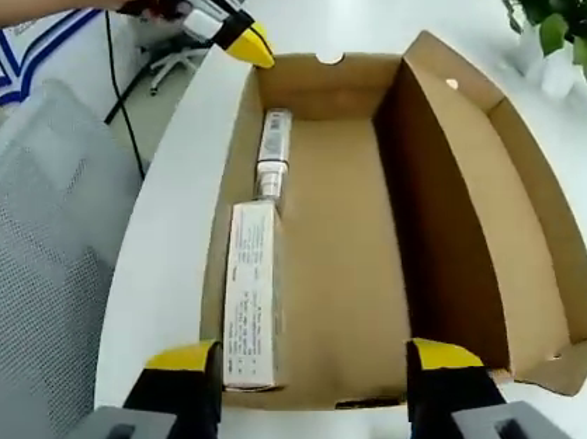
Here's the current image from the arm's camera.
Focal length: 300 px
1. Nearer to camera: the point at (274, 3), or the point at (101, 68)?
The point at (274, 3) is the nearer one.
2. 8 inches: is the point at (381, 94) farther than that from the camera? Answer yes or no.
Yes
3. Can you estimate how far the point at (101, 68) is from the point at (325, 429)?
roughly 84.8 inches
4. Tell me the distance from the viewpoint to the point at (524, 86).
Maybe 14.9 inches.
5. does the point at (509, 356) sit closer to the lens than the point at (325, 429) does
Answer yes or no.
Yes
